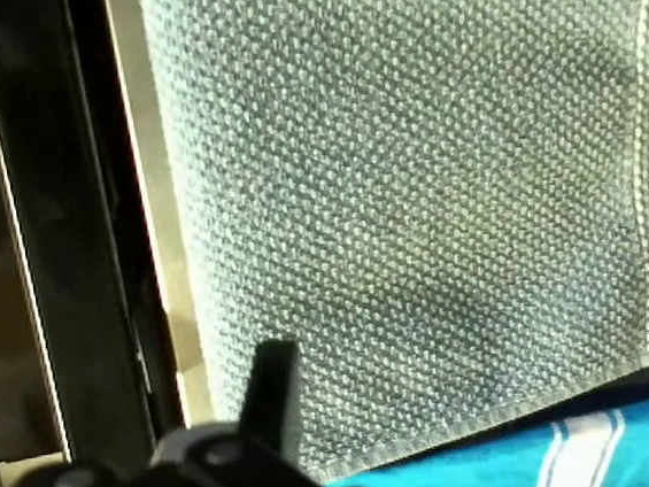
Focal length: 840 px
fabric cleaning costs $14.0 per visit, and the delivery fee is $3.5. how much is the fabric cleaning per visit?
$14.0 per visit
How far is the point at (417, 132) from where the picture was taken? (Unit: centimetres)
30.2 cm
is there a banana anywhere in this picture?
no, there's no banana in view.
Give an estimate of the distance between the point at (417, 132) and the point at (522, 349). (Unit: centimetres)
9.5 cm
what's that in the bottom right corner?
it's a bright blue piece of material with white stripes on it.
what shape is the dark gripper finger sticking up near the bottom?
it's a narrow, straight bar, roughly rectangular.
